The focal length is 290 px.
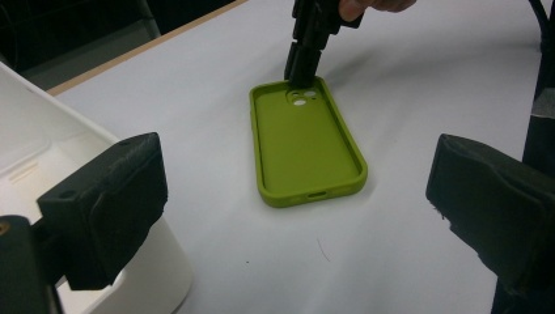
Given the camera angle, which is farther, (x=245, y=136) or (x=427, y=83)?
(x=427, y=83)

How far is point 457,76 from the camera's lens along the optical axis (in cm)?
28.2

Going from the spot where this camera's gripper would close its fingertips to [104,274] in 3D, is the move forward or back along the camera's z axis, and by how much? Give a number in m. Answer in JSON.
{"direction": "back", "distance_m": 0.050}

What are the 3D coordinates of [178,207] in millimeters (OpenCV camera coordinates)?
(-72, 36, 207)

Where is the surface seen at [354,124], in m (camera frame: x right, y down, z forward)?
(0.067, -0.028, 0.248)

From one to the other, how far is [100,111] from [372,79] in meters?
0.315

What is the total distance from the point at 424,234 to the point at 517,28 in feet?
1.117

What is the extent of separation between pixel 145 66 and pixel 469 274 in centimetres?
44.9

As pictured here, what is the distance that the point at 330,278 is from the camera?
0.154m

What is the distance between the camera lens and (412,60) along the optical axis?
31.9 centimetres

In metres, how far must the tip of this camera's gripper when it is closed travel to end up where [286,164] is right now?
0.109

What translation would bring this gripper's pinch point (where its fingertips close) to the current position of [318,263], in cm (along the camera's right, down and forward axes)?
(1.4, 5.8, 4.9)

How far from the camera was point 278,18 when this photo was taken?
0.496 m

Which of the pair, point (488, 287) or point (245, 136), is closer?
point (488, 287)

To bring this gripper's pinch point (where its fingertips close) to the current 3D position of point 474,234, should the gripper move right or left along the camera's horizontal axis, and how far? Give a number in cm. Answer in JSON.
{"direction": "right", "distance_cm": 4.2}

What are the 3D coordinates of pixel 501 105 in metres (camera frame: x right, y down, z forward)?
(0.191, -0.044, 0.240)

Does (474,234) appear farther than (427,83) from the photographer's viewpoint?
No

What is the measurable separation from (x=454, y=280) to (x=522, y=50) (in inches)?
11.64

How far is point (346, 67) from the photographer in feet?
1.080

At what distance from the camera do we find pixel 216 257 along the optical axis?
17.3 centimetres

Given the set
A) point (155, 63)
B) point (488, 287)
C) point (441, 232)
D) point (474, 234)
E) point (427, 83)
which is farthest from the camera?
point (155, 63)

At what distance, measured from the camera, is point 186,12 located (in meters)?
2.325

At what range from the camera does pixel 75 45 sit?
1.640 meters

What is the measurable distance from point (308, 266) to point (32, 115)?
0.907ft

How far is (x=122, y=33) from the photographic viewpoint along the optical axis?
5.519 ft

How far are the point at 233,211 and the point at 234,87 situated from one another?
0.181m

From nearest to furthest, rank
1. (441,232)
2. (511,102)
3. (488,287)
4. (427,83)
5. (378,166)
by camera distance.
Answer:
(488,287)
(441,232)
(378,166)
(511,102)
(427,83)
